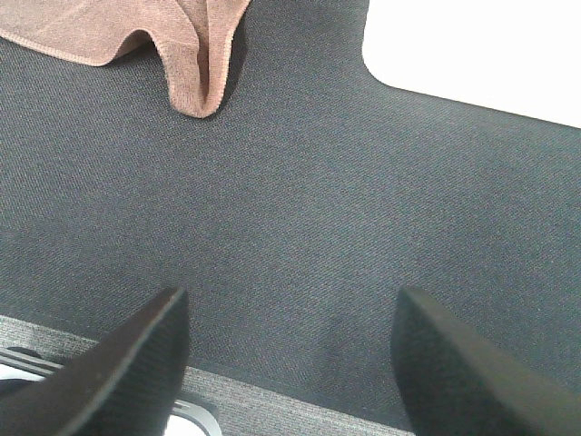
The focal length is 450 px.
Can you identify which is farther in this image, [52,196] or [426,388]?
[52,196]

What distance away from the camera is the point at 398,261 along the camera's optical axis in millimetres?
322

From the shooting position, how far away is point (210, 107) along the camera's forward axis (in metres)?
0.344

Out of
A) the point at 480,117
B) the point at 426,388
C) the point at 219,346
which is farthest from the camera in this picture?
the point at 480,117

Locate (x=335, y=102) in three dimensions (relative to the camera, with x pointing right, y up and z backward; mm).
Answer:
(35, 79, -357)

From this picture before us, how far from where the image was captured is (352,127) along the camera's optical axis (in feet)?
1.150

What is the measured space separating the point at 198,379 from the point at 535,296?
0.771 ft

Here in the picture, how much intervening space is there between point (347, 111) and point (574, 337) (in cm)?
22.4

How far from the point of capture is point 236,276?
1.039 ft

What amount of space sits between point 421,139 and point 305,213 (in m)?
0.108

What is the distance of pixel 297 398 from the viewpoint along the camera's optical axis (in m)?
0.295

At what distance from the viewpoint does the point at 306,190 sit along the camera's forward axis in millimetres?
335

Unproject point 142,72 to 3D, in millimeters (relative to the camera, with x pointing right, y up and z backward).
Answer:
(-117, 102, -360)

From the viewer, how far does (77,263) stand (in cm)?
31.7

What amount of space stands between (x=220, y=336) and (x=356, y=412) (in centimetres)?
10.1

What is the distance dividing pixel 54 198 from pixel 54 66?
0.357ft

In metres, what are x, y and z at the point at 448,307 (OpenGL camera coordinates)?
(0.108, -0.072, -0.313)

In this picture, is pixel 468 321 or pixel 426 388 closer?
pixel 426 388

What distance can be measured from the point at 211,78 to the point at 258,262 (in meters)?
0.145

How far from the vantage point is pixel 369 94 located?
0.359 m

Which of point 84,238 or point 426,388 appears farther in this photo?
point 84,238

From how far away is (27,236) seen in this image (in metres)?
0.322

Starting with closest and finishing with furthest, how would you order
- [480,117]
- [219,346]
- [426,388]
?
1. [426,388]
2. [219,346]
3. [480,117]
